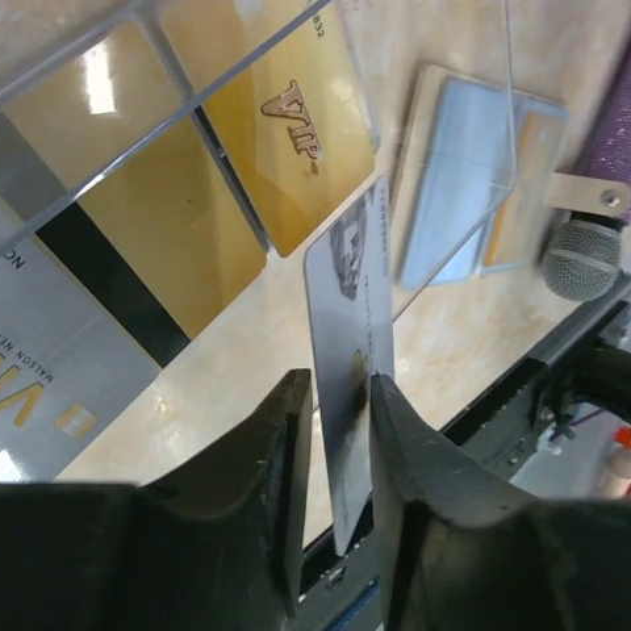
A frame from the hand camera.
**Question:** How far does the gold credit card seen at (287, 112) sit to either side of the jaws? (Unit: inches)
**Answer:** left: 0.6

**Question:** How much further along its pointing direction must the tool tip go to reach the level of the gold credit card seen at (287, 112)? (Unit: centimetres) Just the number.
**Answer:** 8.3

